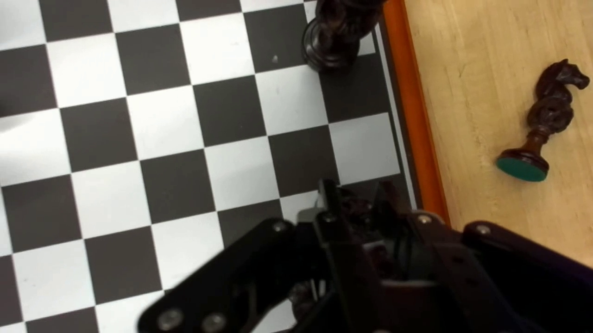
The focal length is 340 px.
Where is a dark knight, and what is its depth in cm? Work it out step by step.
Pixel: (551, 111)
Opposite edges: (515, 178), (575, 64)
Size in the image = √((575 − 515)² + (178 − 64)²) = 129 px
True size ≈ 9.1 cm
Distance = focal length × true size ÷ size in the image = 340 × 9.1 ÷ 129 = 24.0 cm
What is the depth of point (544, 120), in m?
0.23
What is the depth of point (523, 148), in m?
0.23
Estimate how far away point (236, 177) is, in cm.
21.1
